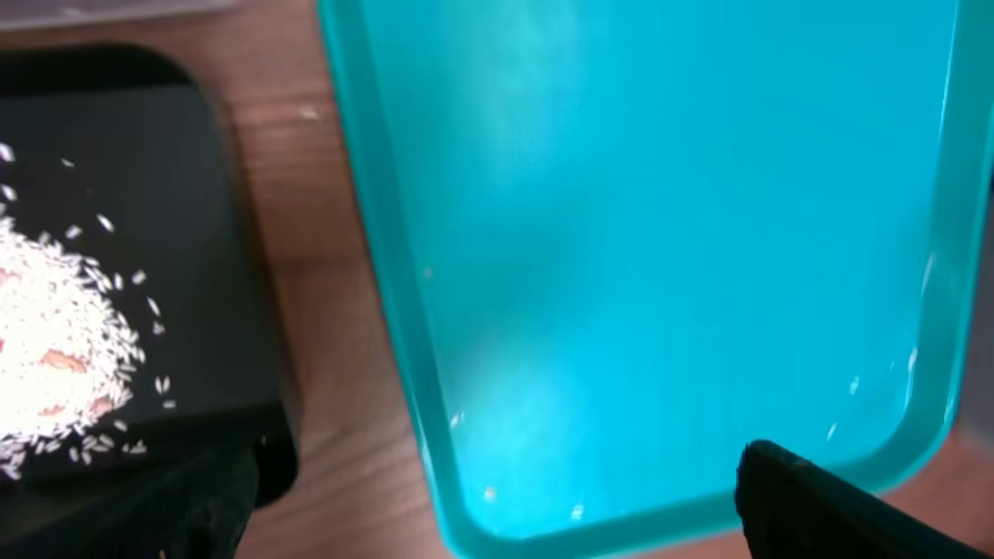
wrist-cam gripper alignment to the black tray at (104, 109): left 15.5 centimeters and up 4.6 centimeters
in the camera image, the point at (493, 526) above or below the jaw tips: below
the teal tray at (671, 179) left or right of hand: right
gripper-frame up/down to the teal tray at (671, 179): up 1.0 centimeters
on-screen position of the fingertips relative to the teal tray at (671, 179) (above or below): below
